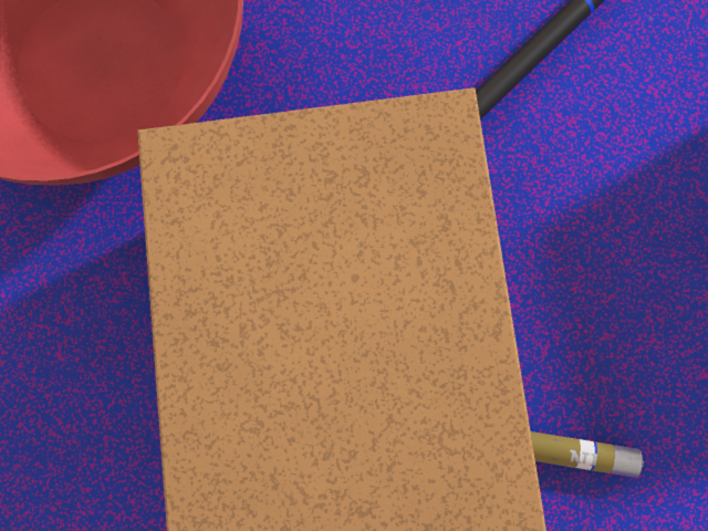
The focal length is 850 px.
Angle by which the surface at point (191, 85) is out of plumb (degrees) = 45
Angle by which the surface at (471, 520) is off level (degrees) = 0
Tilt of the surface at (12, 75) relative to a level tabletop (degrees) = 42
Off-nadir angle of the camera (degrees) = 12
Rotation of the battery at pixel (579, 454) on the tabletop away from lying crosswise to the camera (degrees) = 9
